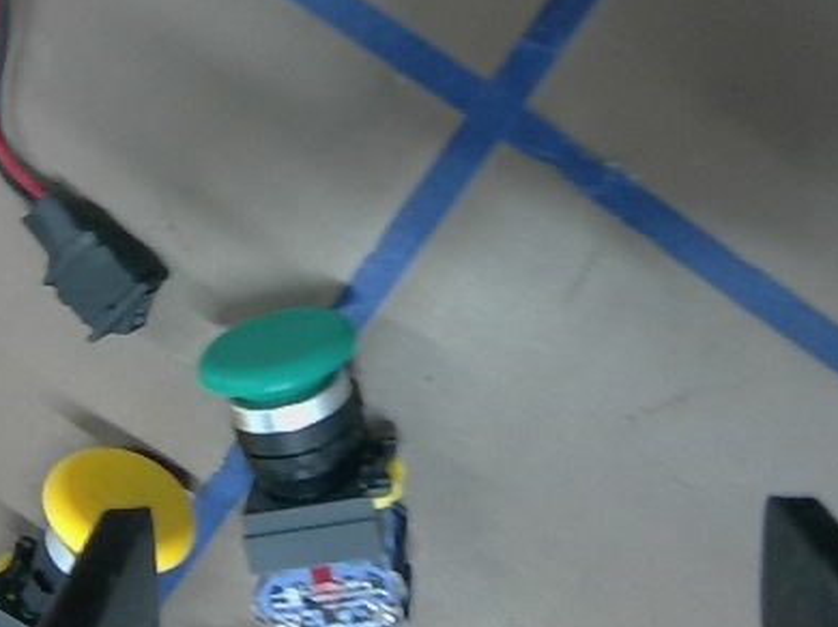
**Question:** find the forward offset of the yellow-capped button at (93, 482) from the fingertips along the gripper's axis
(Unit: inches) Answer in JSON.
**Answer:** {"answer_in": 3.3}

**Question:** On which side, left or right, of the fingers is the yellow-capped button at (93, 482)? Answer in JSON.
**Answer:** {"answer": "left"}

